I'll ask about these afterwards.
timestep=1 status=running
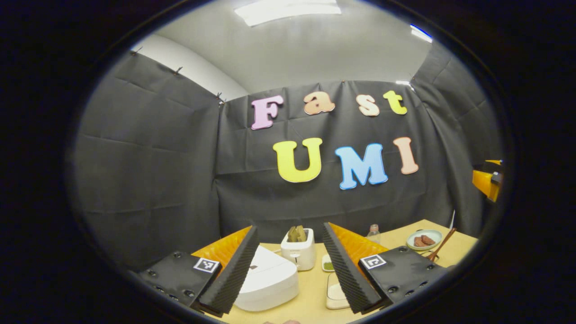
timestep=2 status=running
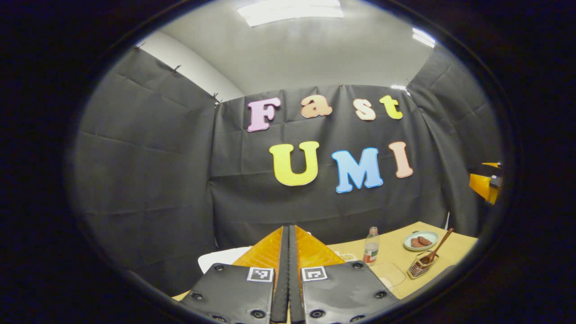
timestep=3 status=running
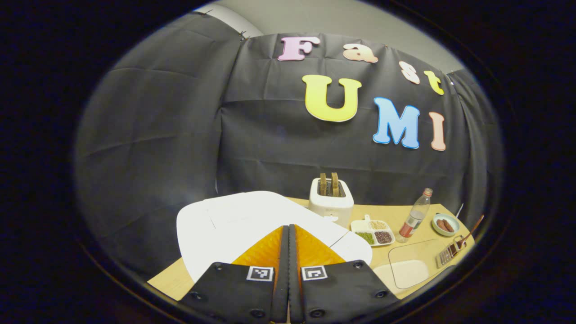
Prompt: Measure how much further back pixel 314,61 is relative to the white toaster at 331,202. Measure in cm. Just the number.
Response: 32.7

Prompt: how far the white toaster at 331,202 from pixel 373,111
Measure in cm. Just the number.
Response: 65.7

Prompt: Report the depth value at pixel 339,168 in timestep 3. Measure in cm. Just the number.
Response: 76.5

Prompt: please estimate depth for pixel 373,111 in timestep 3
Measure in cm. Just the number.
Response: 67.0

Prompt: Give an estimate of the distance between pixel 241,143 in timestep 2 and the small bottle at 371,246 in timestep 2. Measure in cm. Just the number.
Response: 117.4

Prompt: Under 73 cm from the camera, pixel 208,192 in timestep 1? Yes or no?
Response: no

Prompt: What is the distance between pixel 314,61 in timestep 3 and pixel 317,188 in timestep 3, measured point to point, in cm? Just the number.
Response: 88.9

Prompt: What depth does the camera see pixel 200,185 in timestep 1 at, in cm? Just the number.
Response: 97.4

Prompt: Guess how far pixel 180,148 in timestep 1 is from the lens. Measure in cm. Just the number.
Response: 84.3

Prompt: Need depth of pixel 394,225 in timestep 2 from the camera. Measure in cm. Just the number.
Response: 74.5

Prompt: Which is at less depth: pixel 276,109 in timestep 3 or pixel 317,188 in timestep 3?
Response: pixel 317,188 in timestep 3

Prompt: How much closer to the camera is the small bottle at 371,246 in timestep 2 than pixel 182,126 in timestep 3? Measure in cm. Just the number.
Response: 21.8

